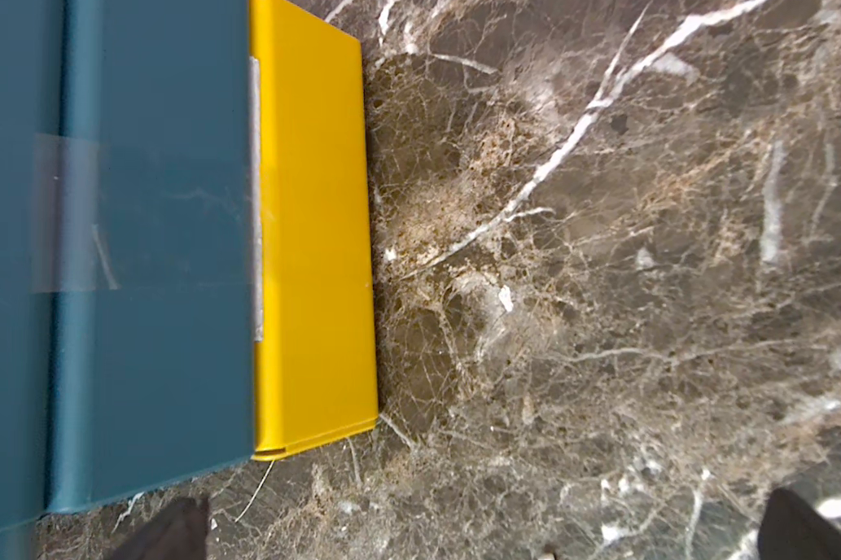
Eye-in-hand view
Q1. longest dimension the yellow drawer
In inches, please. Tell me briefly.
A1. Measured end to end, the yellow drawer is approximately 7.9 inches.

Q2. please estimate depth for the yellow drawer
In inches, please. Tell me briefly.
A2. Relative to the camera, the yellow drawer sits at a depth of 10.7 inches.

